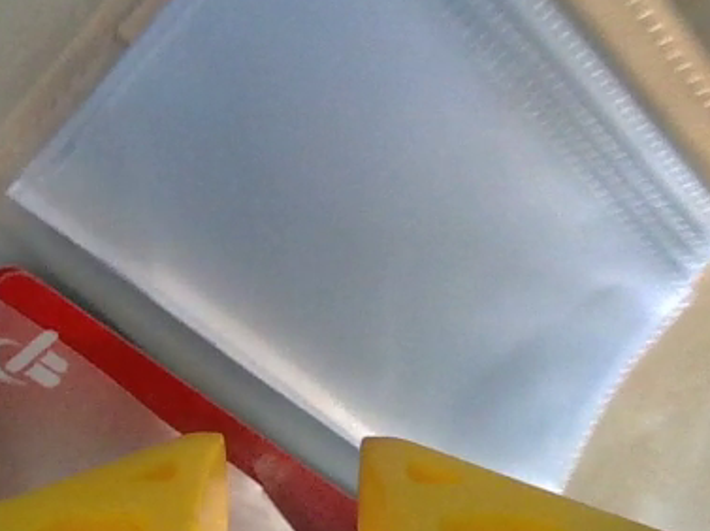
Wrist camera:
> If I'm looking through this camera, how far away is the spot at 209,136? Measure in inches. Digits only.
3.8
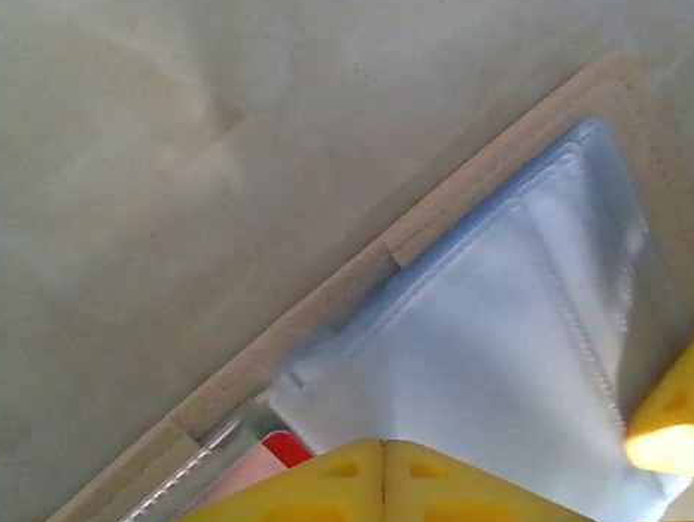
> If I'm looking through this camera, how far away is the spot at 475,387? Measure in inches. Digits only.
4.3
